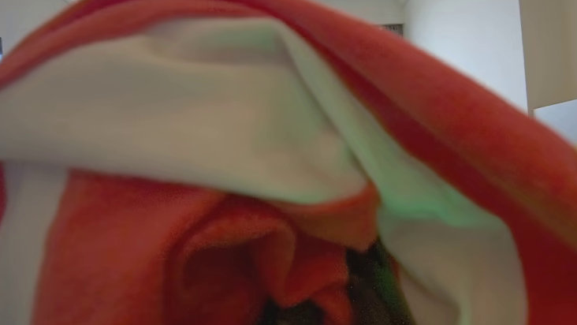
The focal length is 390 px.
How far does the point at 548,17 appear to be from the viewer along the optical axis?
180.1 centimetres

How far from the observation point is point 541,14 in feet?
5.922

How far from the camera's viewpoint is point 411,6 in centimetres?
330.7

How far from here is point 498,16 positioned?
2007mm
